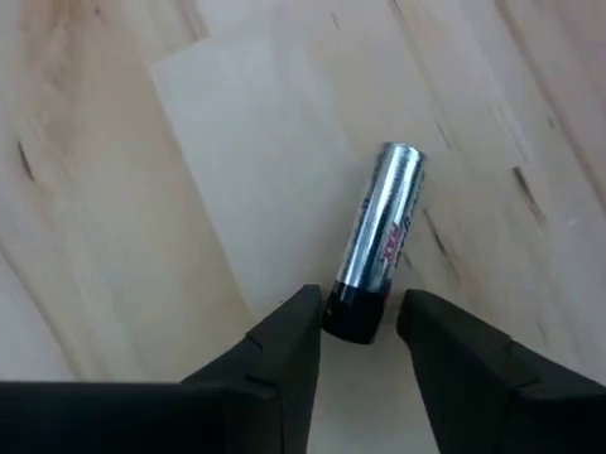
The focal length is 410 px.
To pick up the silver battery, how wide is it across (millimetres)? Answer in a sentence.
The real-world width of the silver battery is close to 12 millimetres.
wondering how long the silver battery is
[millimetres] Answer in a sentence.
At full length, the silver battery measures close to 48 millimetres.
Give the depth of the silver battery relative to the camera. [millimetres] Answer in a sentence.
The silver battery appears at a camera distance of 95 millimetres.
